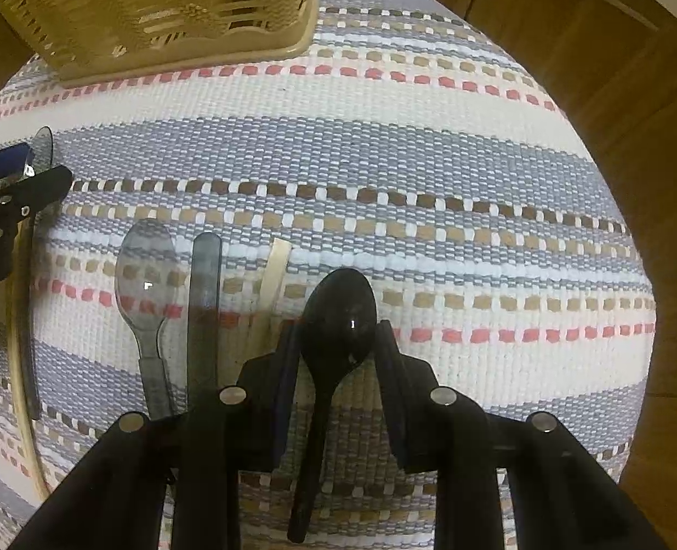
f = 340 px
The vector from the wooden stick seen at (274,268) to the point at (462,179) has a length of 93 millimetres.
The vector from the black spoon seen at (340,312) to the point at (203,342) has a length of 59 millimetres.
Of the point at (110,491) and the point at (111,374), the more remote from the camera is the point at (111,374).
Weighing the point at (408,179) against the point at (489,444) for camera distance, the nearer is the point at (489,444).
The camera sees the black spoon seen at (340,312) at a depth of 120 millimetres.
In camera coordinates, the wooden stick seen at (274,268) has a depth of 133 millimetres.
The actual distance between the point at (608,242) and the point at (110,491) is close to 221 millimetres.
